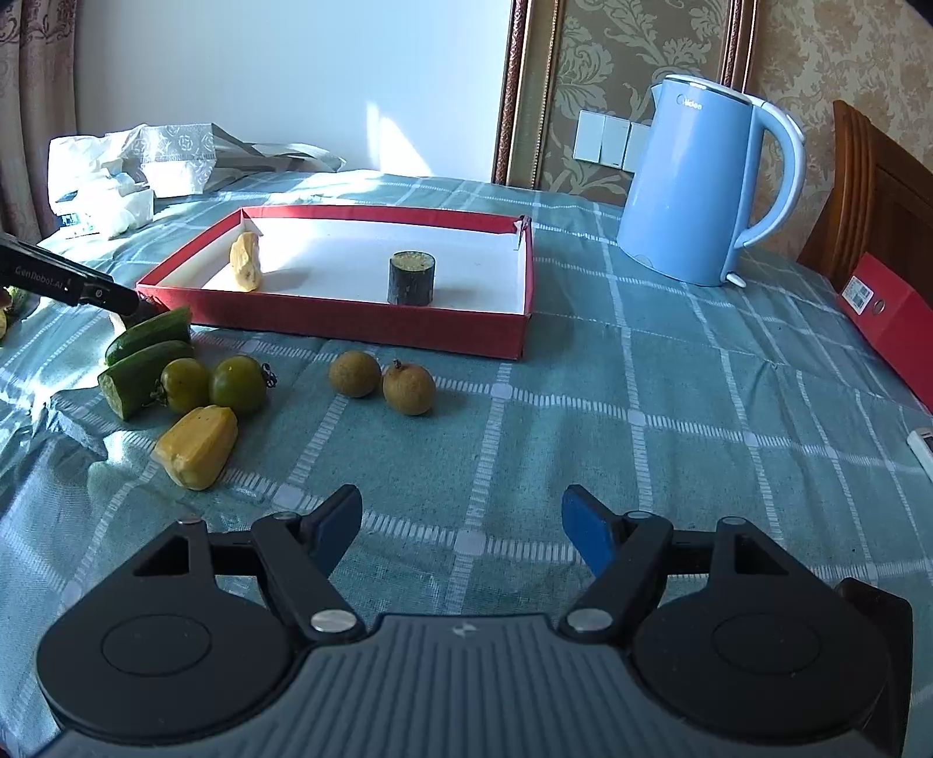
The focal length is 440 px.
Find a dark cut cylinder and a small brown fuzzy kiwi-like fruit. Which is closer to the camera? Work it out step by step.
Dark cut cylinder: pixel (409, 267), depth ≈ 30.9 cm
Small brown fuzzy kiwi-like fruit: pixel (409, 388), depth ≈ 23.5 cm
Compare the depths: 23.5 < 30.9
Closer: small brown fuzzy kiwi-like fruit
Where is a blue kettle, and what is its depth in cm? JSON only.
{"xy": [688, 209], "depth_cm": 39.8}
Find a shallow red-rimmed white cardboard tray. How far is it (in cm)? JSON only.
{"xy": [322, 256], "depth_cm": 38.5}
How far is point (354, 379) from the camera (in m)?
0.24
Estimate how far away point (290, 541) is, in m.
0.08
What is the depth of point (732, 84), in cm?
49.3
